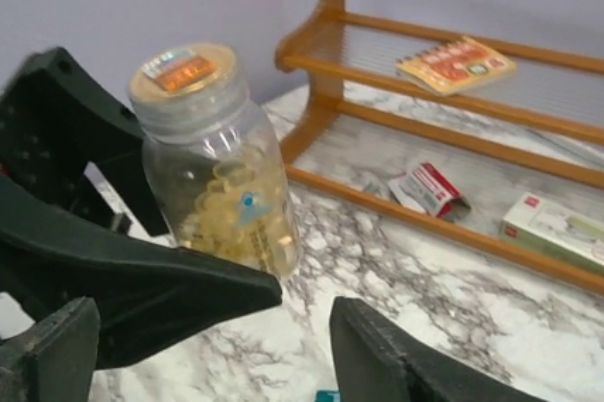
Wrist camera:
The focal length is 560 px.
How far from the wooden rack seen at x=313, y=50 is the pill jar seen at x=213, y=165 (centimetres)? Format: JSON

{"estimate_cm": 53.7}

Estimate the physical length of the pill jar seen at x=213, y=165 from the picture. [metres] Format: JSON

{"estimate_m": 0.079}

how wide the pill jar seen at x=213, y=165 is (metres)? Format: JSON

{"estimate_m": 0.047}

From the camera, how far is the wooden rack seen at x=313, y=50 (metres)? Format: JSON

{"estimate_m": 0.670}

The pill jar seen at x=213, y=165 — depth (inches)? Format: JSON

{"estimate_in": 7.2}

